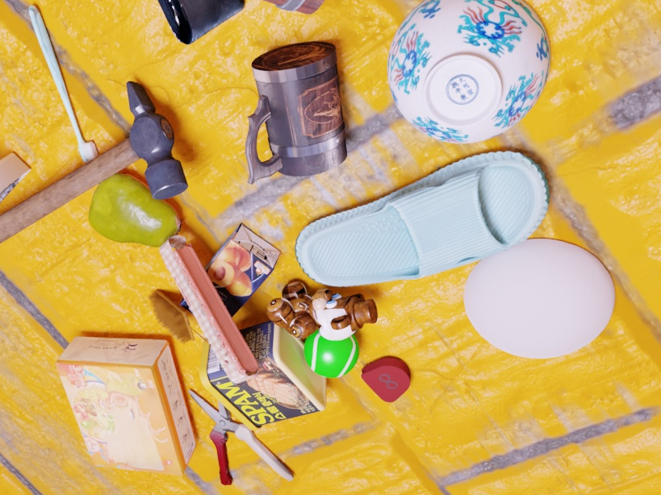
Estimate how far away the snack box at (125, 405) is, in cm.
103.1
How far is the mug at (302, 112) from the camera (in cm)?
71.3
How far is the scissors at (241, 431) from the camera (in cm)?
105.9
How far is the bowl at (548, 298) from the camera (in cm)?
77.9
